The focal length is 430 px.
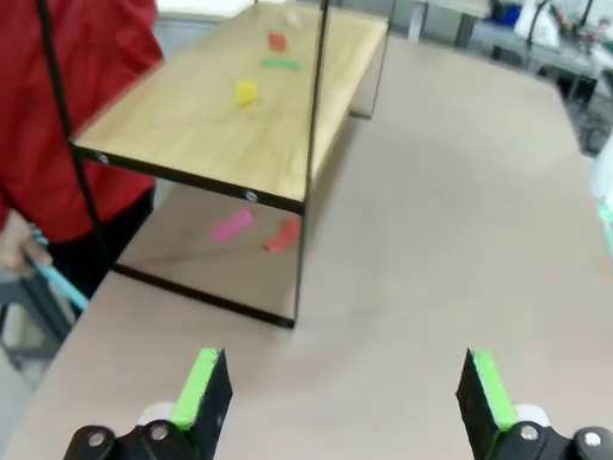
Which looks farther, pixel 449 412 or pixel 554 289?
pixel 554 289

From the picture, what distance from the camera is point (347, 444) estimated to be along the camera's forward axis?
1.054 feet

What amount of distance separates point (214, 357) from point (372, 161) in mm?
488

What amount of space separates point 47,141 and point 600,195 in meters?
1.04

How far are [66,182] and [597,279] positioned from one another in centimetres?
72.8

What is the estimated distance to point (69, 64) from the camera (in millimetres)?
445

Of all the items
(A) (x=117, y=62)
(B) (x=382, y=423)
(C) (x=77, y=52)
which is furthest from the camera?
(A) (x=117, y=62)

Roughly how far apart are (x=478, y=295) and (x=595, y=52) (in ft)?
5.81

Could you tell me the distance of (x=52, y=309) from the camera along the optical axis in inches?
40.87

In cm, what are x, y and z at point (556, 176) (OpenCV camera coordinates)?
(40.4, -8.8, 61.1)

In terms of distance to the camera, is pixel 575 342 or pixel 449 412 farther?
pixel 575 342

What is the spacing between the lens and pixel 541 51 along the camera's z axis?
1554 millimetres

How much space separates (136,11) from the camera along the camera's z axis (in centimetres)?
49.5

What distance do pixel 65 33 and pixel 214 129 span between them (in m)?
0.28

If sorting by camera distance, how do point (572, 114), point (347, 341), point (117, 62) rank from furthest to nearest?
point (572, 114)
point (117, 62)
point (347, 341)

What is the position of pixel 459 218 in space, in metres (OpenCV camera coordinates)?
(0.194, -0.015, 0.522)

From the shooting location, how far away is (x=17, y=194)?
0.50 meters

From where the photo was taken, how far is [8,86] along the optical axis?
0.40 m

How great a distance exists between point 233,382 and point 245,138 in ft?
0.67

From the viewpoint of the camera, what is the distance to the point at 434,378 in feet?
1.21

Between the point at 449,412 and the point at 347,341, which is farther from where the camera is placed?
the point at 347,341

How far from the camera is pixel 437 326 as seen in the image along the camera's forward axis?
0.41 metres

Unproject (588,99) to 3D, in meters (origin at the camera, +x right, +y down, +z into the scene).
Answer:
(1.306, -0.619, 1.637)
